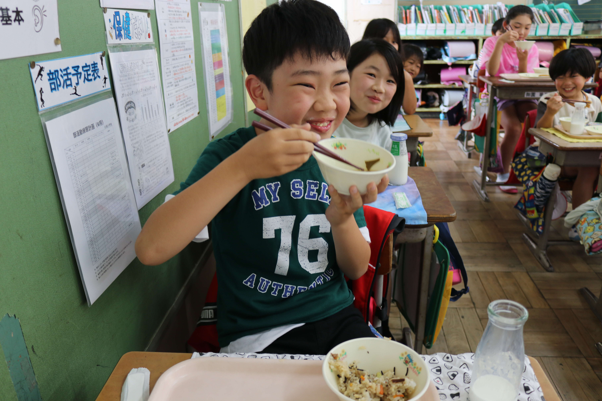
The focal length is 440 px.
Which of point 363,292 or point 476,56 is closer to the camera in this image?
point 363,292

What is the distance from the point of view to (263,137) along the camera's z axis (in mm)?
708

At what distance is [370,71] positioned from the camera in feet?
6.44

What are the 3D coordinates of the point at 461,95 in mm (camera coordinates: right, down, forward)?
(2322, -1510, 6309)

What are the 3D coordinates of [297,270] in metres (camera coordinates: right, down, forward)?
(-0.01, 0.17, 1.04)

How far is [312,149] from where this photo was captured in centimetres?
72

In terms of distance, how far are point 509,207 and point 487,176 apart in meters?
0.61

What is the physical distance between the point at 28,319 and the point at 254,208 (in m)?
0.49

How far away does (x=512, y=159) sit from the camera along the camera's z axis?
154 inches

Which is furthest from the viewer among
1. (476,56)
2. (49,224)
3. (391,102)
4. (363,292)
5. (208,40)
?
(476,56)

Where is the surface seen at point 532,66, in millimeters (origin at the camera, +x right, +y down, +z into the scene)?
(2181, -1265, 4113)

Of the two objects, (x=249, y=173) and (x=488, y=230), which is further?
(x=488, y=230)

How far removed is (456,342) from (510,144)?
270cm

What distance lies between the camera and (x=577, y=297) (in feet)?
7.68

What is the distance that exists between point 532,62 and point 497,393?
4273mm

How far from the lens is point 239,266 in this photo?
1060 millimetres

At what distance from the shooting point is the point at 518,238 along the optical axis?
3.02m

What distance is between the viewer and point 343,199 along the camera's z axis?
2.77 feet

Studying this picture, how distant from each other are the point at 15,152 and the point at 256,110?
372 mm

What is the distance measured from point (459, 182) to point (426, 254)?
271cm

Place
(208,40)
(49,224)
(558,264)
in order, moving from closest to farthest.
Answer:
(49,224)
(208,40)
(558,264)

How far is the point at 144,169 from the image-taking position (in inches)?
42.4

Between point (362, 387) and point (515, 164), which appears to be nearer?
point (362, 387)
